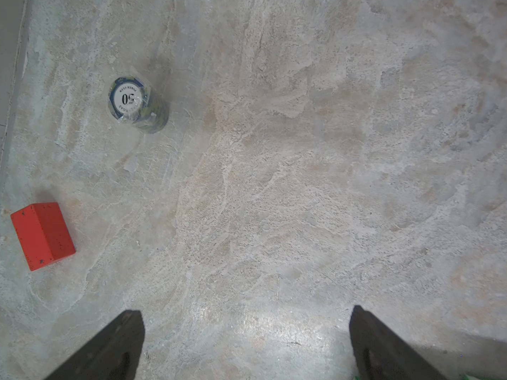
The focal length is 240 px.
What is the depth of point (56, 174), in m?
0.262
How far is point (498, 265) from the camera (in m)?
0.225
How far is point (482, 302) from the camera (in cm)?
22.6
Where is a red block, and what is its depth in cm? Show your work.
Position in the image: (38, 221)
Endpoints: (31, 204), (53, 262)
Span in pixels = sqrt((53 - 31)^2 + (262 - 204)^2) = 62 px
Physical span: about 5.7 cm
Distance = focal length * physical span / span in pixels = 240 * 5.7 / 62 = 22.1 cm
